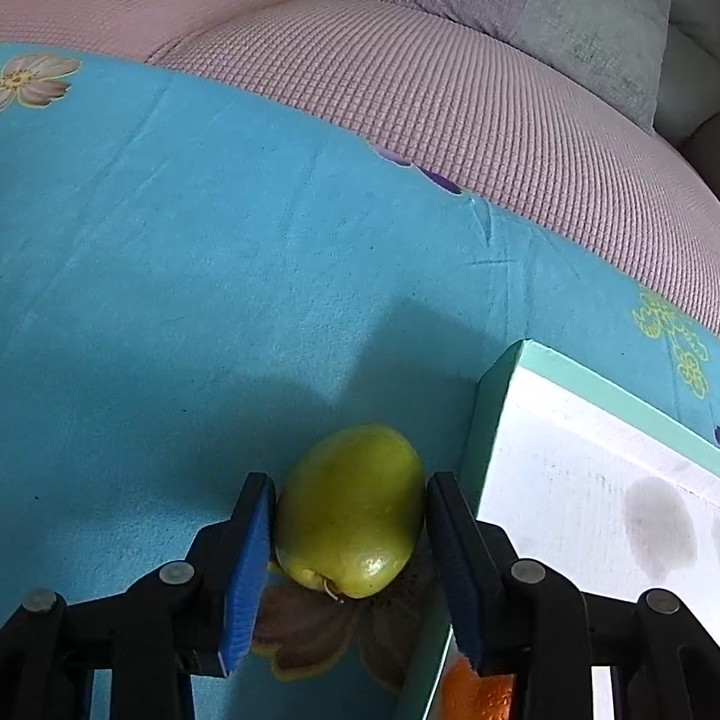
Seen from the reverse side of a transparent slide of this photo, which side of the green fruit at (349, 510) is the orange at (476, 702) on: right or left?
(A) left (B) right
(A)
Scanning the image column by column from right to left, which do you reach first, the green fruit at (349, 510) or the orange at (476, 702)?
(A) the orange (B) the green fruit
(A)
